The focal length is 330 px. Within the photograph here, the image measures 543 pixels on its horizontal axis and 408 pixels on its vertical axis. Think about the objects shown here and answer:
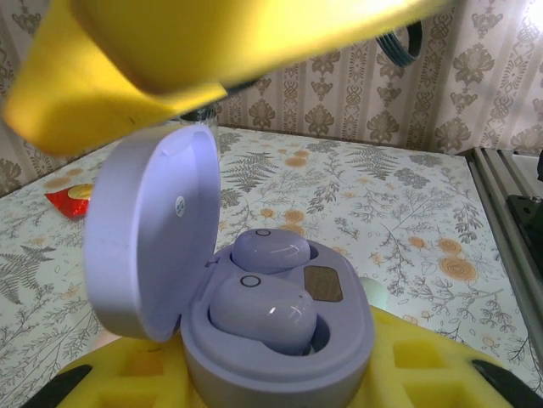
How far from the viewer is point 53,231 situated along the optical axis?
435 mm

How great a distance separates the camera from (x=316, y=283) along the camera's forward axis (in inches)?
3.05

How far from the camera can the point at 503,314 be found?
322mm

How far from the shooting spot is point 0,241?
416 millimetres

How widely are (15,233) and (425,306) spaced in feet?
1.667

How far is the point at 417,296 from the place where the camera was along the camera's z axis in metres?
0.341

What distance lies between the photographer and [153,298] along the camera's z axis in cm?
6.2

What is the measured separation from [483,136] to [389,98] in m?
0.204

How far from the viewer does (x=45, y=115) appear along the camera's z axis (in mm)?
70

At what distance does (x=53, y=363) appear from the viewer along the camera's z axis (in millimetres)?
279

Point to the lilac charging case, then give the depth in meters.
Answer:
[280,378], 0.052 meters

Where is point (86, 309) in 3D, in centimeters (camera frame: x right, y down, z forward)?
(-18.8, 10.5, 32.6)

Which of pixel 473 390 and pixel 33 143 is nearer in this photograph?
pixel 473 390

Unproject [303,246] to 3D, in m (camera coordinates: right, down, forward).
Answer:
(0.008, 0.011, 0.090)

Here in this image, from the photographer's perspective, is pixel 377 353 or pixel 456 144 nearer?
pixel 377 353

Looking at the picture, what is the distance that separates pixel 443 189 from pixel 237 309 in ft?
1.794

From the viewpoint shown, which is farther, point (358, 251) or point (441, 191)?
point (441, 191)

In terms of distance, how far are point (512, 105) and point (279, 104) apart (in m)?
0.467
